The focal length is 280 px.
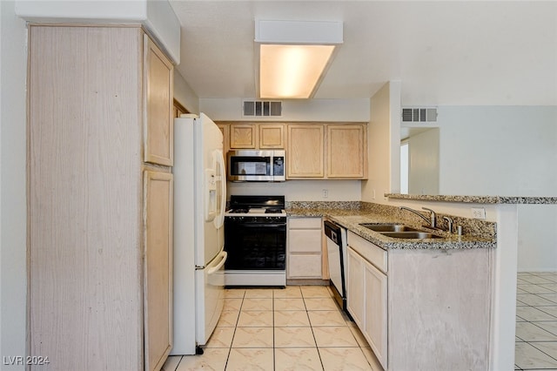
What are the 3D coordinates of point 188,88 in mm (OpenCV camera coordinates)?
(-1080, -1163, 3303)

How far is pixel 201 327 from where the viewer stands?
2100mm

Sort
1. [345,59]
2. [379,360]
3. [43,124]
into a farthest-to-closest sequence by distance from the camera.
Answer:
[345,59]
[379,360]
[43,124]

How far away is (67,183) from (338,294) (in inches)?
96.3

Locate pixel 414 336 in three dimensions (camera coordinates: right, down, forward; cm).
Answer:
(84, 93, 169)

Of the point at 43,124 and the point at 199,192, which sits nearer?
the point at 43,124

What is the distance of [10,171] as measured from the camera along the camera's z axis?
4.66 feet

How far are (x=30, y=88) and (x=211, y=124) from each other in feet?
3.61

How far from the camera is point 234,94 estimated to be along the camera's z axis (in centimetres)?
363

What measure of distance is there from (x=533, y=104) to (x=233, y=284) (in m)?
4.94

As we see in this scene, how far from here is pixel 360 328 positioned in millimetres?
2160

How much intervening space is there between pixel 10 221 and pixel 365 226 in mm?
2457

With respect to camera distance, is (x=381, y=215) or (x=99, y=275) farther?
(x=381, y=215)

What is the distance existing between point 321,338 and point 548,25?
3004 millimetres

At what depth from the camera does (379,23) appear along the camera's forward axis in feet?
6.70

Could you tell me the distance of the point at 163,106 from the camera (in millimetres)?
1818

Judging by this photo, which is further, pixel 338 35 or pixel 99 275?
pixel 338 35

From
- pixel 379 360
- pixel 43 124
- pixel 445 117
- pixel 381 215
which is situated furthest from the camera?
pixel 445 117

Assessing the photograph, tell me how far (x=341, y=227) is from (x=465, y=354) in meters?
1.29

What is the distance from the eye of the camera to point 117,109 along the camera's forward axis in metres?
1.53

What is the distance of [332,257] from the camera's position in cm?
293

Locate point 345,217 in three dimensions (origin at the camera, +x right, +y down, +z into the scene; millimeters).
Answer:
(737, 351, 3049)

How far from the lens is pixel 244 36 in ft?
7.27
